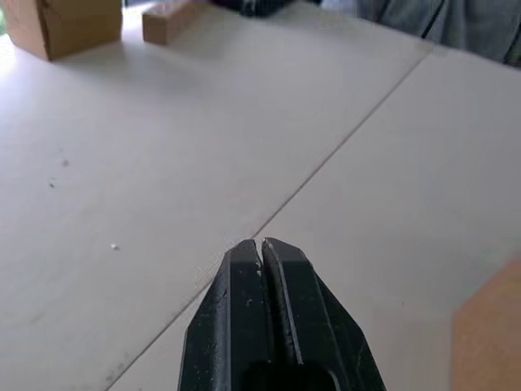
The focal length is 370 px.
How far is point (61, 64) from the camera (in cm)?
35.4
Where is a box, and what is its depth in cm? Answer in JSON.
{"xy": [50, 28], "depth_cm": 33.4}
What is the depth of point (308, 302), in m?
0.066
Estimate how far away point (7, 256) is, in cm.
20.0
